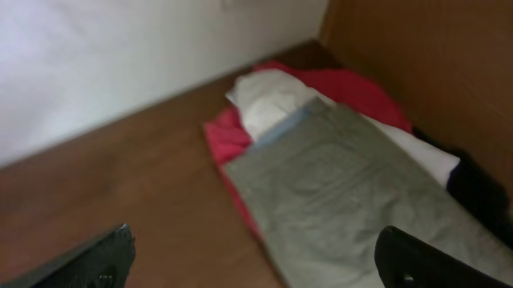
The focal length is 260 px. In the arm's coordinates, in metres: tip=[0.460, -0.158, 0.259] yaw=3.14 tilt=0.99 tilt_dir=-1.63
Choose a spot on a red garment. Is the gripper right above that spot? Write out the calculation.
Red garment: pixel (337, 83)
Spot straight below the gripper: (236, 285)
Gap right in the image ≈ 0.166 m
Gap up in the image ≈ 0.313 m
Image right, in the arm's axes = (cos(yaw), sin(yaw)) = (cos(3.14), sin(3.14)) = (-1.000, 0.002)
Image up, in the arm's axes = (-sin(yaw), cos(yaw)) = (-0.002, -1.000)
Move = gap right * image right + gap up * image up = 0.166 * (-1.000, 0.002) + 0.313 * (-0.002, -1.000) = (-0.167, -0.313) m
Target = tip + move = (0.460, -0.158) + (-0.167, -0.313) = (0.293, -0.471) m
Distance to move = sqrt((-0.167)^2 + (-0.313)^2) = 0.355 m
Lined up (within 0.02 m)? 0.355 >= 0.02, so no
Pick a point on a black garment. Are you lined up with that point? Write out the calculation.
Black garment: pixel (474, 189)
Spot straight below the gripper: (236, 285)
Gap right in the image ≈ 0.342 m
Gap up in the image ≈ 0.124 m
Image right, in the arm's axes = (cos(yaw), sin(yaw)) = (cos(3.14), sin(3.14)) = (-1.000, 0.002)
Image up, in the arm's axes = (-sin(yaw), cos(yaw)) = (-0.002, -1.000)
Move = gap right * image right + gap up * image up = 0.342 * (-1.000, 0.002) + 0.124 * (-0.002, -1.000) = (-0.342, -0.123) m
Target = tip + move = (0.460, -0.158) + (-0.342, -0.123) = (0.118, -0.281) m
Distance to move = sqrt((-0.342)^2 + (-0.123)^2) = 0.363 m
Lined up (within 0.02 m)? 0.363 >= 0.02, so no
